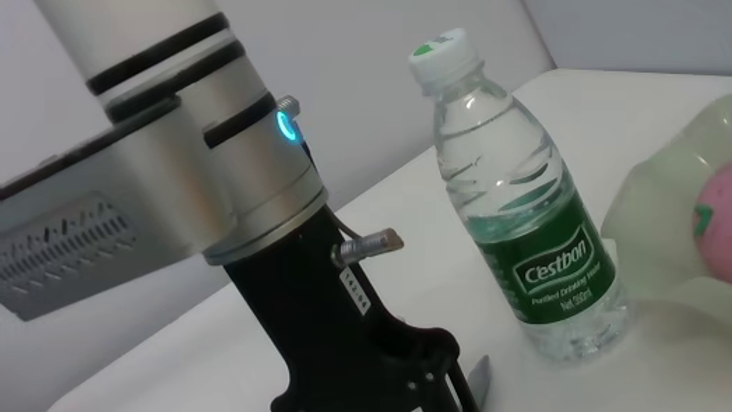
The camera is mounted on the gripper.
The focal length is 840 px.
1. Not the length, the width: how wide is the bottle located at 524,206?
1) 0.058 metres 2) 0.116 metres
1
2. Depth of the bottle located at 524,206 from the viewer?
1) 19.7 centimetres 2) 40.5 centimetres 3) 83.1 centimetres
2
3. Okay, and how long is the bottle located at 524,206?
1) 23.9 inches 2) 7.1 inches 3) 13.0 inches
2
